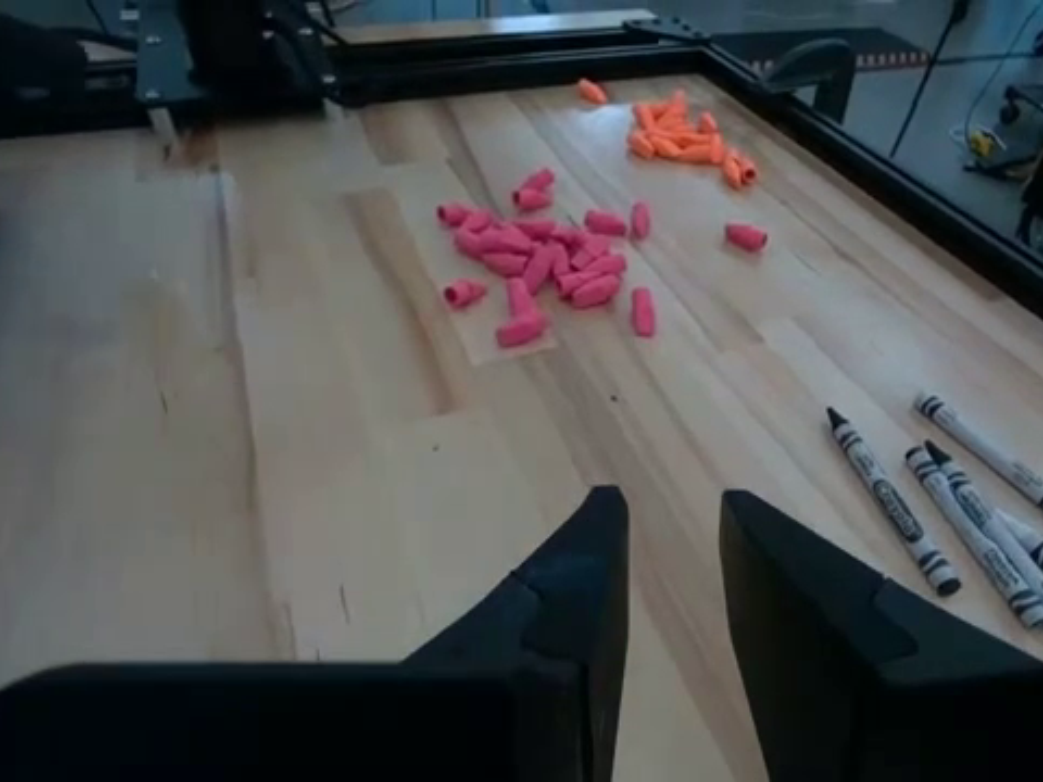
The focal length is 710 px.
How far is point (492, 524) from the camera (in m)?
0.255
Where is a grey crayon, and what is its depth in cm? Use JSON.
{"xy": [922, 550], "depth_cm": 25.3}
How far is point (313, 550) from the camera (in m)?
0.242
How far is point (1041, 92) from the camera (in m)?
2.731
